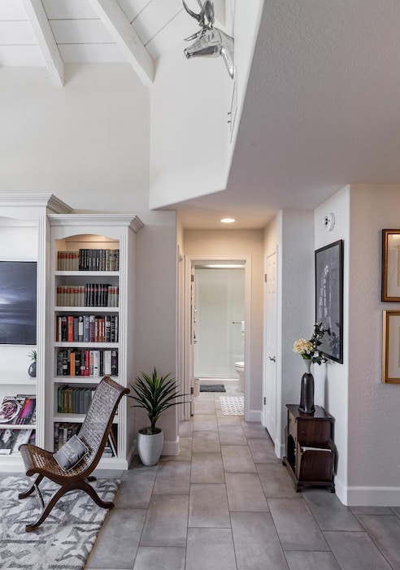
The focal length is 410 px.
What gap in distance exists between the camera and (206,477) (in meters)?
3.46

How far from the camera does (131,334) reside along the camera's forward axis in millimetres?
3837

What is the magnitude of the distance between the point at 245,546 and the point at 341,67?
8.51 ft

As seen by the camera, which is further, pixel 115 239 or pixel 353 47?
pixel 115 239

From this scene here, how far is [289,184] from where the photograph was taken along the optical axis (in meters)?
3.07

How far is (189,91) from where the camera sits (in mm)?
3556

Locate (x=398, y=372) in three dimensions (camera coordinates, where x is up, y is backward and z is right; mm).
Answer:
(-642, -3023, 1465)

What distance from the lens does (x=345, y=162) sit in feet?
8.38

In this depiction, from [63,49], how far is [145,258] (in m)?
2.14

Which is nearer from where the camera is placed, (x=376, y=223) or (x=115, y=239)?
(x=376, y=223)

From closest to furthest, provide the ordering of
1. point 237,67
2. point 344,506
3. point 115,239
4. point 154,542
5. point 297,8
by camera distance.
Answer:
point 297,8 < point 237,67 < point 154,542 < point 344,506 < point 115,239

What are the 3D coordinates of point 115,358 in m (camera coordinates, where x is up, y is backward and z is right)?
(-0.66, -3.70, -0.76)

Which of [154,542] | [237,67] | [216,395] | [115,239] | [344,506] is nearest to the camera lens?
[237,67]

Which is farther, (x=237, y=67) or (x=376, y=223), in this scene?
(x=376, y=223)

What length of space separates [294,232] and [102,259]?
183 cm

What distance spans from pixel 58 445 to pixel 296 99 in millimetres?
3380

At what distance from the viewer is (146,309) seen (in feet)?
13.2

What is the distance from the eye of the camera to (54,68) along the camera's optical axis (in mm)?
3879

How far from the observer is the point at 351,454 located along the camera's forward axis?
3047 mm

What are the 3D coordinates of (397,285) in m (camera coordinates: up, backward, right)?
(0.00, -3.04, 1.46)

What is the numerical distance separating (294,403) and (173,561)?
6.41 ft

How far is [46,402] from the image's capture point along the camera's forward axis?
3.54 m

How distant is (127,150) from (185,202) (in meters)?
0.94
